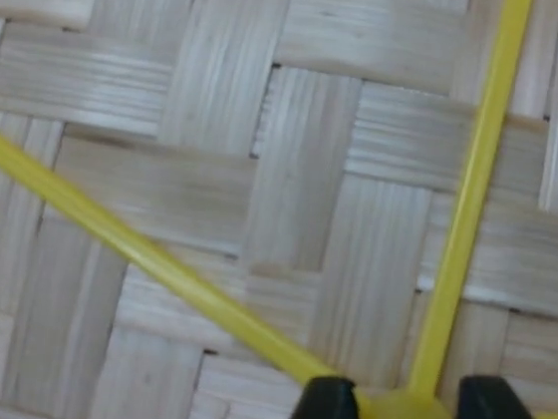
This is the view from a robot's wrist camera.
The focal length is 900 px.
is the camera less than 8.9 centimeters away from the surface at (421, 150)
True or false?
False.
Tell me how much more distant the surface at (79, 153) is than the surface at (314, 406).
3.5 centimeters.
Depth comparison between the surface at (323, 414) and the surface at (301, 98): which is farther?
The surface at (301, 98).
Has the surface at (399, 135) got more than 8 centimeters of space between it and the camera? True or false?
True.
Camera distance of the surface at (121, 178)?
13.8 centimeters.
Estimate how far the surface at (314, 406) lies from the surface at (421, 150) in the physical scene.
4.4 centimeters.
